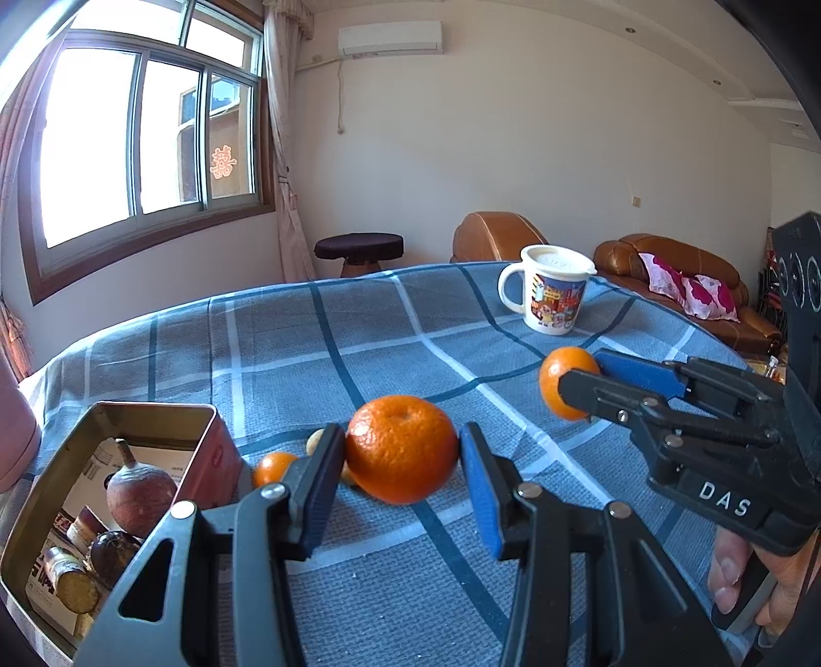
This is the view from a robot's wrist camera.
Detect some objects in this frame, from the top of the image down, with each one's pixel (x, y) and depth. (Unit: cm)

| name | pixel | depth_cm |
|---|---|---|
| brown leather sofa | [481, 236] | 134.5 |
| dark round stool | [362, 253] | 190.3 |
| white printed mug | [555, 278] | 32.8 |

